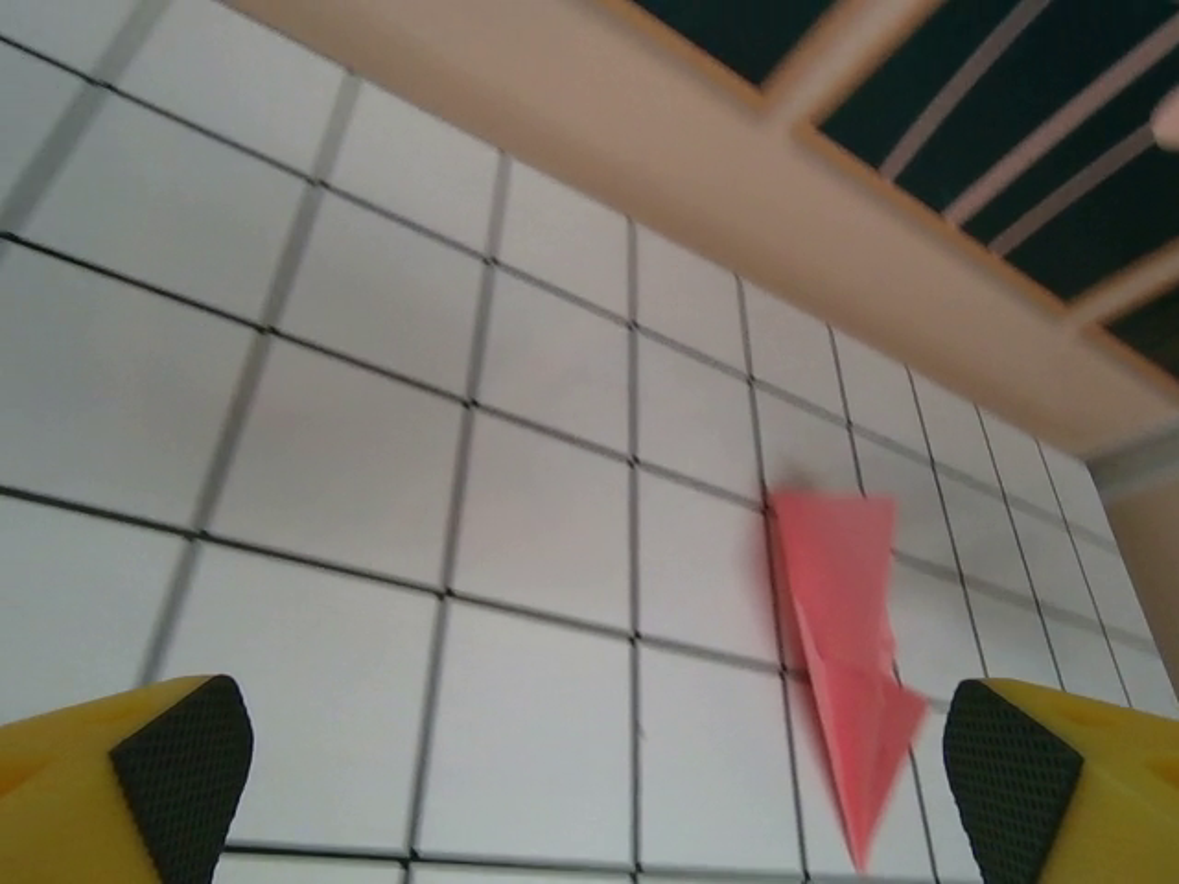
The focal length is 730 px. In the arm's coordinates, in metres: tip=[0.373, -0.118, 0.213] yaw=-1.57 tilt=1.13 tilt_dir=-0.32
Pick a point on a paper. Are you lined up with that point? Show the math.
Paper: pixel (833, 557)
Going straight down, the gripper lands at: (249, 833)
Offset right in the image ≈ 0.270 m
Offset up in the image ≈ 0.149 m
Image right, in the arm's axes = (cos(yaw), sin(yaw)) = (cos(-1.57), sin(-1.57)) = (0.001, -1.000)
Image up, in the arm's axes = (-sin(yaw), cos(yaw)) = (1.000, 0.001)
Move = offset right · image right + offset up · image up = 0.270 · (0.001, -1.000) + 0.149 · (1.000, 0.001) = (0.149, -0.270) m
Goal = tip + move = (0.373, -0.118) + (0.149, -0.270) = (0.522, -0.388) m
Length of the move = √(0.149² + (-0.270)²) = 0.308 m
Lined up (within 0.02 m)? 0.308 ≥ 0.02, so no
